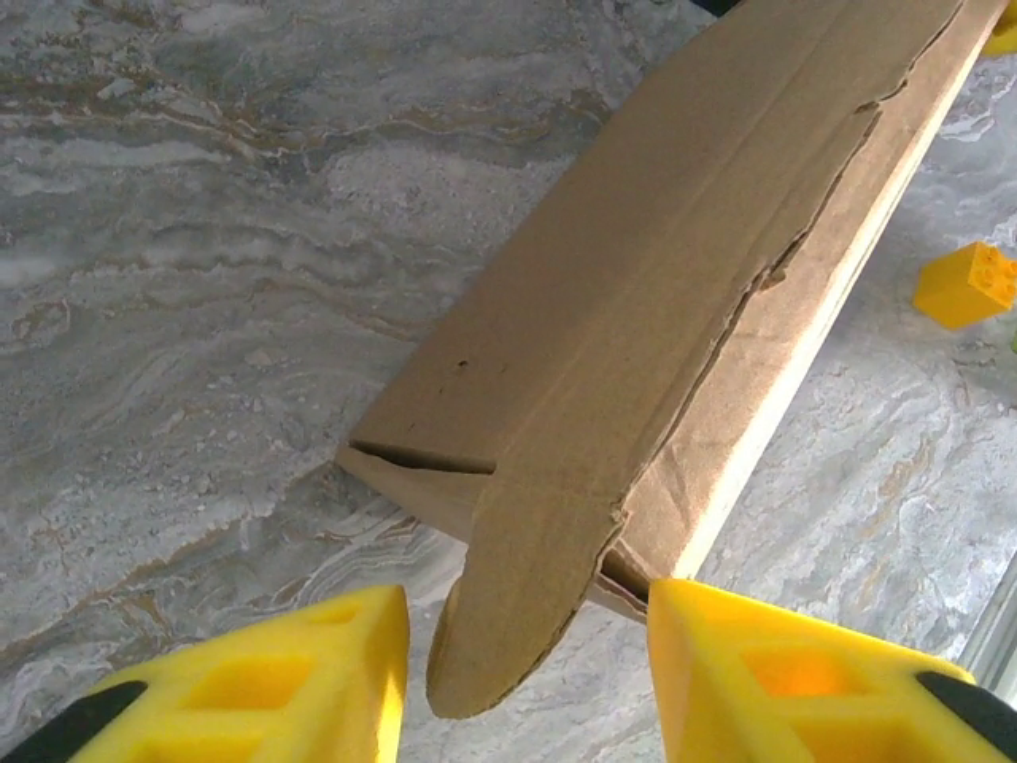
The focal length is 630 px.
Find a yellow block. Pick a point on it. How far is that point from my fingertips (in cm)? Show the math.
Where the fingertips would meet: at (525, 617), depth ≈ 9.3 cm
Yellow block: at (970, 283), depth ≈ 35.0 cm
Forward = object depth - fingertip depth = 35.0 - 9.3 = 25.7 cm
Right of the fingertips ≈ 25.6 cm
Down from the fingertips ≈ -9.1 cm
Distance = √(forward² + right² + down²) = √(25.7² + 25.6² + (-9.1)²) = 37.4 cm
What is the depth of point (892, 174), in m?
0.174
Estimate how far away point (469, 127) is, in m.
0.328
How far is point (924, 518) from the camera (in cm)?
34.8
